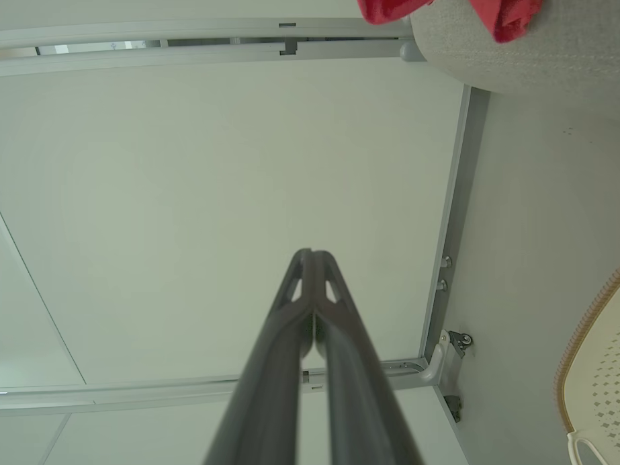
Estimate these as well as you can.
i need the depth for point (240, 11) 667 mm
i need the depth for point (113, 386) 1108 mm
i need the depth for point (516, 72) 261 mm
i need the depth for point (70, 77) 695 mm
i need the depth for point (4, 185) 782 mm
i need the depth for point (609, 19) 161 mm
